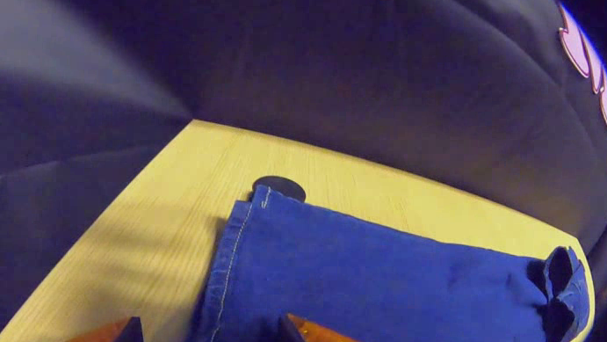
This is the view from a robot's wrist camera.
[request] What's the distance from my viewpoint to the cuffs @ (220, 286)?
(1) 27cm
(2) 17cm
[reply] (2)
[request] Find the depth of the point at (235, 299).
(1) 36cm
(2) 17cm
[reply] (2)
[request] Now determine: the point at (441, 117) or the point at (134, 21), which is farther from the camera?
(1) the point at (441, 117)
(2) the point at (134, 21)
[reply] (1)
